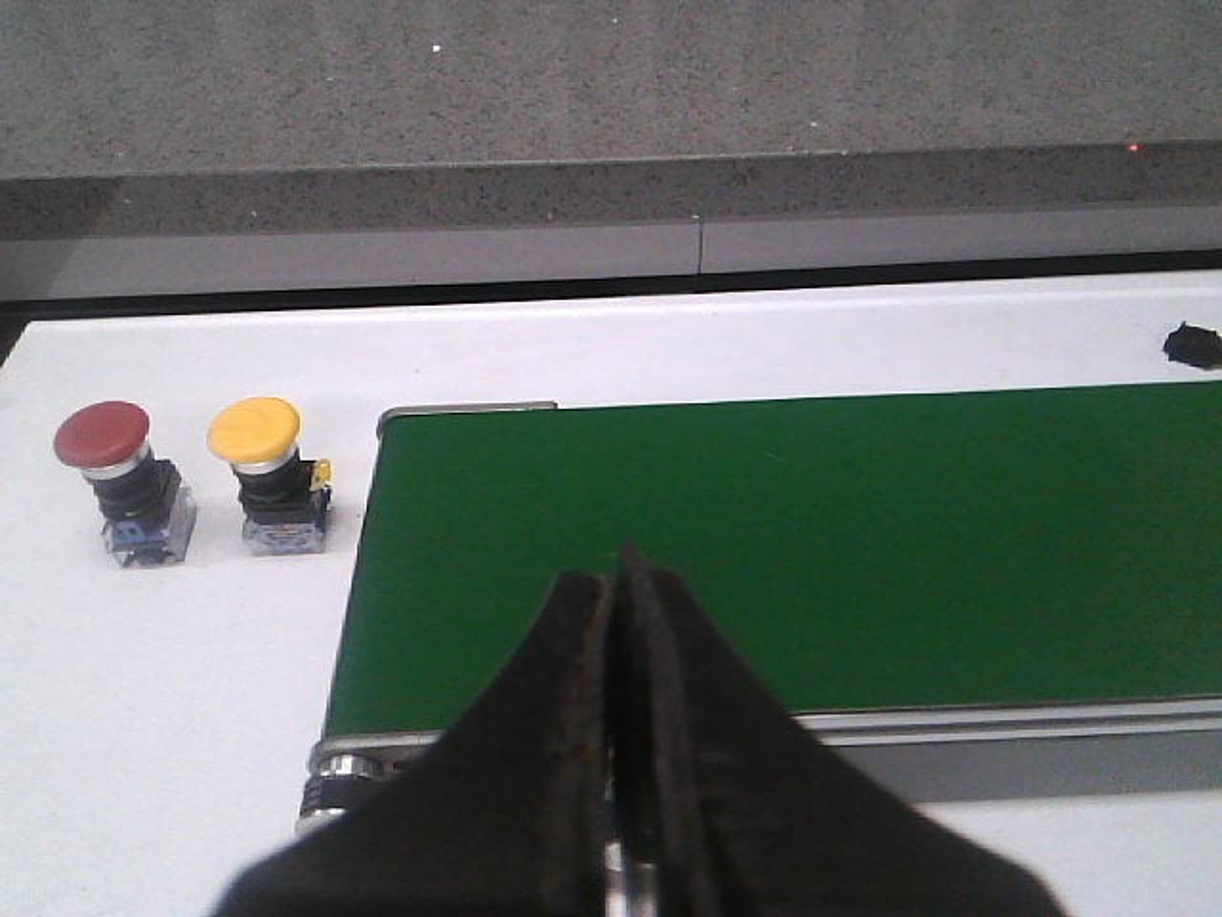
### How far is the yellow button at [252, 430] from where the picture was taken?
40.2cm

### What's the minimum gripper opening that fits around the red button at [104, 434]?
3.7cm

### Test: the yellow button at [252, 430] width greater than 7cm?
no

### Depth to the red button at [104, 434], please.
40.1cm

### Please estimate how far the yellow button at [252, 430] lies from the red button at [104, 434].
6.2cm

